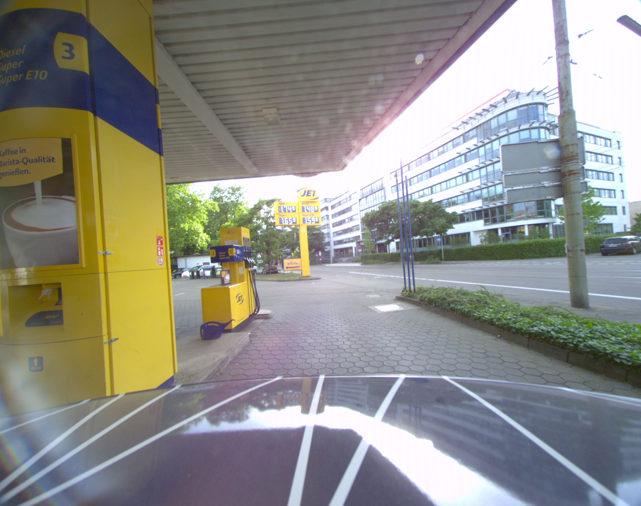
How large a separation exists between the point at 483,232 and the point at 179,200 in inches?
1864

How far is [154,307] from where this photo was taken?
2.56m

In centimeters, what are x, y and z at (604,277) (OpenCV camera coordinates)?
(1346, 115, 1118)

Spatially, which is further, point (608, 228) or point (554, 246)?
point (608, 228)

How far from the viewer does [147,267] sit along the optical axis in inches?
99.0

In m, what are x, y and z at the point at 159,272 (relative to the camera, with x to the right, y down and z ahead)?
(-1.80, 0.22, 2.70)

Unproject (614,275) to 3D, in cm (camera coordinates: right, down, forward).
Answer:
(1446, 110, 1161)

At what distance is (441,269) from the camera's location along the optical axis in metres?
21.4

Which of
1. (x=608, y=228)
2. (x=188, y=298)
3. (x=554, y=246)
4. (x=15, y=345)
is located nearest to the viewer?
(x=15, y=345)

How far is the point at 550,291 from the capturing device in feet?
29.7

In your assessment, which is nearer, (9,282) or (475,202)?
(9,282)

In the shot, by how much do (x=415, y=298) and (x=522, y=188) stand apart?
13.5 ft

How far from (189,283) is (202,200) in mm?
17786

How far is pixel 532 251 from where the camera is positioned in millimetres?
23854

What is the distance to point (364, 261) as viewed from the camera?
4335 centimetres

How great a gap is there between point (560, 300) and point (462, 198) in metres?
35.4

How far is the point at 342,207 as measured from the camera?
75935mm

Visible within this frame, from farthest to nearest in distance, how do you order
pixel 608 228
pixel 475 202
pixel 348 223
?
pixel 348 223, pixel 608 228, pixel 475 202

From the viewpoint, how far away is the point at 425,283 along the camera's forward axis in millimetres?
14113

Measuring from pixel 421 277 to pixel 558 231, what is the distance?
116 feet

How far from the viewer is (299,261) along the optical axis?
23.7 metres

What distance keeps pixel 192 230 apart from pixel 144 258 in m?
37.8

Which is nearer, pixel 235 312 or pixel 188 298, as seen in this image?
pixel 235 312
